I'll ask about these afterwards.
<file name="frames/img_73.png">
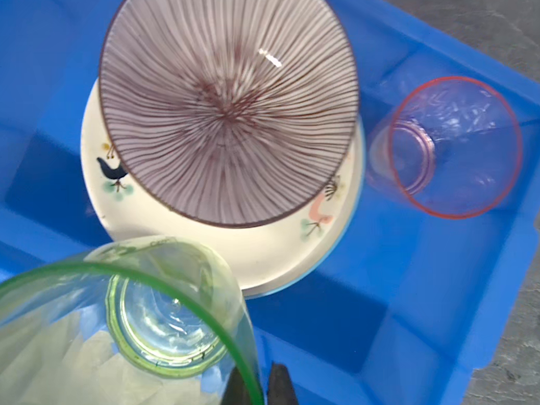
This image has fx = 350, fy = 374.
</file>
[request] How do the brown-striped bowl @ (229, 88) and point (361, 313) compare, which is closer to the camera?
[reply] The brown-striped bowl @ (229, 88)
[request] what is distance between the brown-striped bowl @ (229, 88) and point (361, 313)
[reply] About 21.5cm
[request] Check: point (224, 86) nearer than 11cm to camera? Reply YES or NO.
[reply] NO
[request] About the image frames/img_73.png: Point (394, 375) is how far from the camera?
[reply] About 27.2cm
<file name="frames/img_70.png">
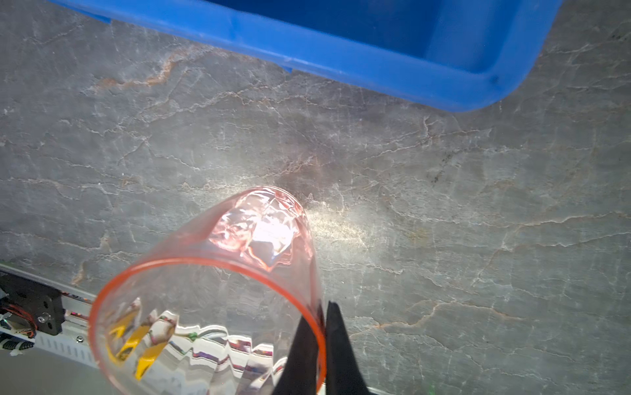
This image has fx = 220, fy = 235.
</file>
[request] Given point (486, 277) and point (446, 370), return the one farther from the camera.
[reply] Point (446, 370)
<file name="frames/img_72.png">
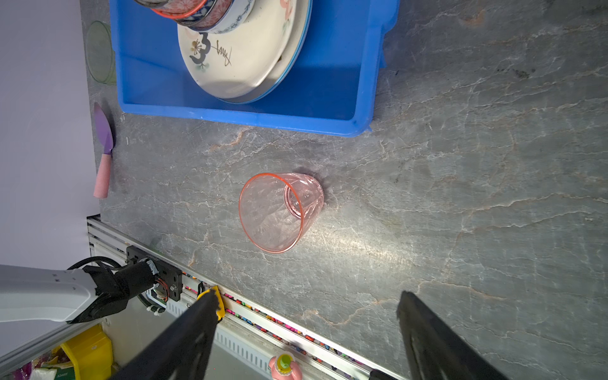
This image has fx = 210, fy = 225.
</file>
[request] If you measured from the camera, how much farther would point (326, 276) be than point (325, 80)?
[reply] About 4.3cm
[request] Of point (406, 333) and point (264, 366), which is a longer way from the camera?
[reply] Point (264, 366)
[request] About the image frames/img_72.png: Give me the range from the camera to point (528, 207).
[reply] About 20.8cm
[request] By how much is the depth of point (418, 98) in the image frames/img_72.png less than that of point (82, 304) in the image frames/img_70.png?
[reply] 6.0cm
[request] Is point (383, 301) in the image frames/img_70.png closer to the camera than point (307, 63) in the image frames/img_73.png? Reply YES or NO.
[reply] NO
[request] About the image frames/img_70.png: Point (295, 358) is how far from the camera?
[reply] About 6.4cm
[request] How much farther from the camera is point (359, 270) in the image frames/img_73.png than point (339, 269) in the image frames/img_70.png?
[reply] 8.8cm
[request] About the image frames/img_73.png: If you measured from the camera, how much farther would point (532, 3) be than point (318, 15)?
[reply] About 16.5cm
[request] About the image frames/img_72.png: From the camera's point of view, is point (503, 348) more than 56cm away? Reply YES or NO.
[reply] NO
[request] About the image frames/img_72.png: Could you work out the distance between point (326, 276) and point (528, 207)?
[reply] About 24.1cm
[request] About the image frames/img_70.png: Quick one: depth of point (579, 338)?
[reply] About 20.9cm
